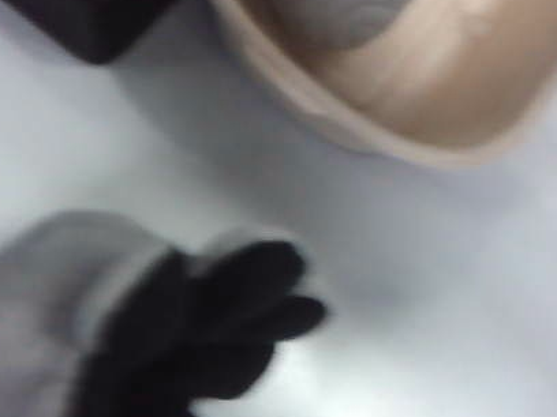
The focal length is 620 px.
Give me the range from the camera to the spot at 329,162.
0.201 m
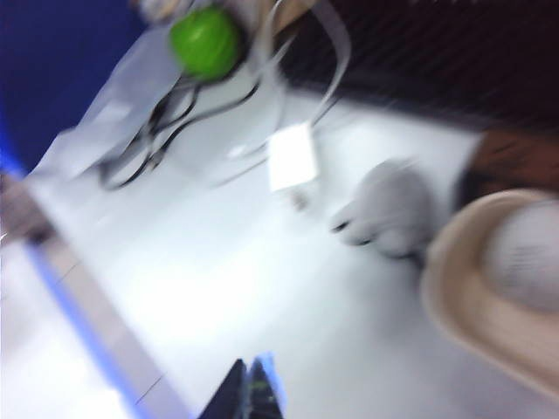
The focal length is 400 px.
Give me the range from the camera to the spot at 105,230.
0.455 m
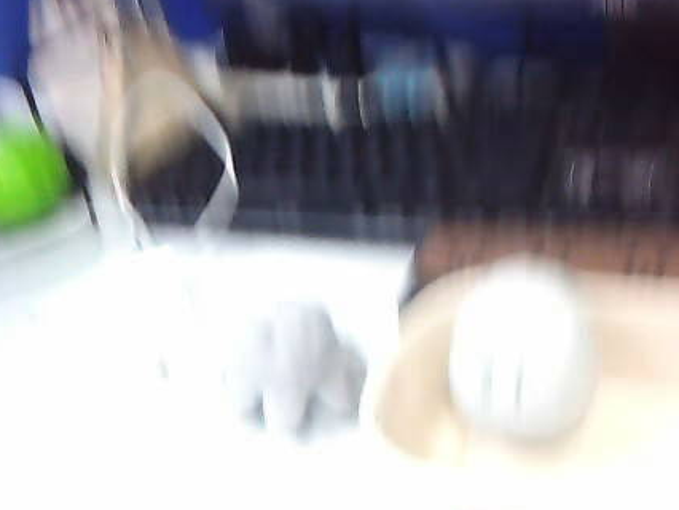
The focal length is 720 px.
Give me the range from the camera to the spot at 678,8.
0.464 m
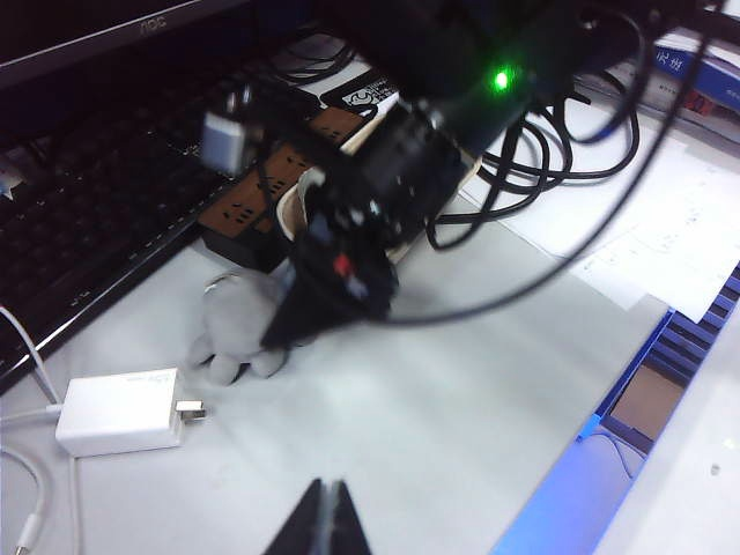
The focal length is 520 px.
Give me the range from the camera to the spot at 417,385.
0.374 m
